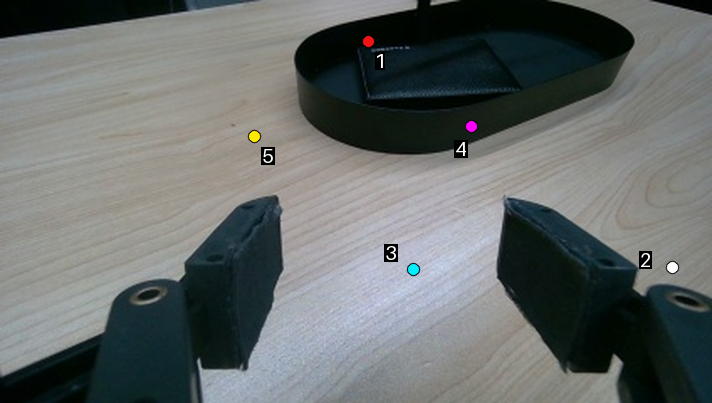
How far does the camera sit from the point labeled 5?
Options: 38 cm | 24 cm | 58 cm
24 cm
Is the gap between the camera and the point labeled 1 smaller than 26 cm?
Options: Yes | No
No
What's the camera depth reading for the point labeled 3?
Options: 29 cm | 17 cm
17 cm
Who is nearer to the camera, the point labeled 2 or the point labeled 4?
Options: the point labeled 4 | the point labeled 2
the point labeled 2
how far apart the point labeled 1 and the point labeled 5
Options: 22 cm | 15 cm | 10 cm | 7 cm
15 cm
